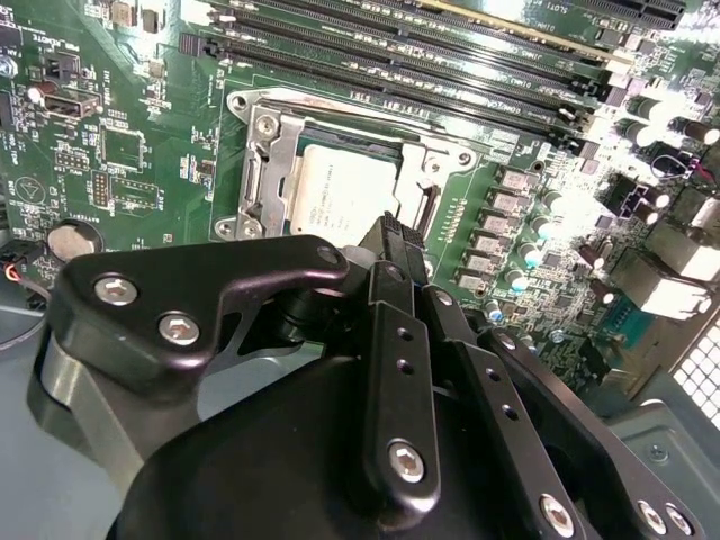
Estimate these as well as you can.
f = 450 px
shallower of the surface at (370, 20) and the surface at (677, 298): The surface at (370, 20).
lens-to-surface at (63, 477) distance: 15.6 cm.
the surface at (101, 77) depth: 16.9 cm.
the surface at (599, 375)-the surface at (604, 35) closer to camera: The surface at (604, 35).
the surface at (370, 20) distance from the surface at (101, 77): 10.5 cm.
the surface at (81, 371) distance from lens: 7.1 cm.
